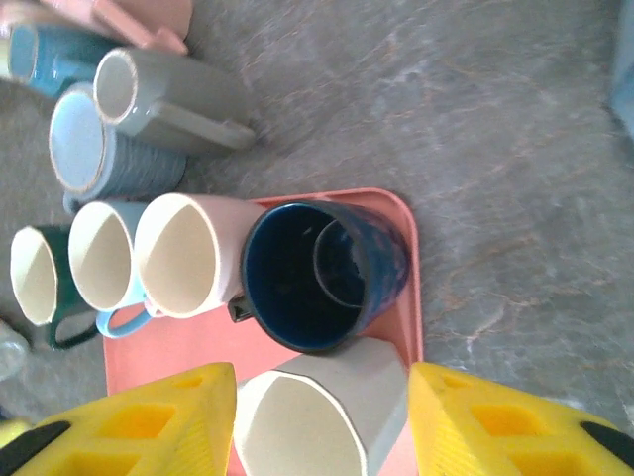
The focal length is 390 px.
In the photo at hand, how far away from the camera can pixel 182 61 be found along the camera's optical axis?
0.29 meters

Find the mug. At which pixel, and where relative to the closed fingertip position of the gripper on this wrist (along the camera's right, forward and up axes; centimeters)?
(327, 416), offset (0.3, 12.8, -6.9)

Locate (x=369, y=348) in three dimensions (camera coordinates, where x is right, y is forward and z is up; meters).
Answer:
(0.032, 0.253, -0.074)

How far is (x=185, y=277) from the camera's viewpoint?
28.2 centimetres

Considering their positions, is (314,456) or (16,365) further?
(16,365)

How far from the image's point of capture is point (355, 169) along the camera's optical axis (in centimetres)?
29.9

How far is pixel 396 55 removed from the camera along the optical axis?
0.912 feet

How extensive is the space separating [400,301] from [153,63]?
24.6 centimetres

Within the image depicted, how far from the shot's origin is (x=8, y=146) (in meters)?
0.57

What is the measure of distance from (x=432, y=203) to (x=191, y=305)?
0.586 feet

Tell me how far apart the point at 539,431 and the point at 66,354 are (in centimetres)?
61.5

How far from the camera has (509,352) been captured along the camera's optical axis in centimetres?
25.2

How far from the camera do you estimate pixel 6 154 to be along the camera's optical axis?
57.9 cm

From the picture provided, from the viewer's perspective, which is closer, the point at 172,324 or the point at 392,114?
the point at 392,114

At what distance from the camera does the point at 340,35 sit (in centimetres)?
29.9

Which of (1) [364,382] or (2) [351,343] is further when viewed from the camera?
(2) [351,343]

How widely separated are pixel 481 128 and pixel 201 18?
28.5 centimetres

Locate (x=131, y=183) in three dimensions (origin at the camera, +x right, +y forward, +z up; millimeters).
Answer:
(-170, 344, 45)
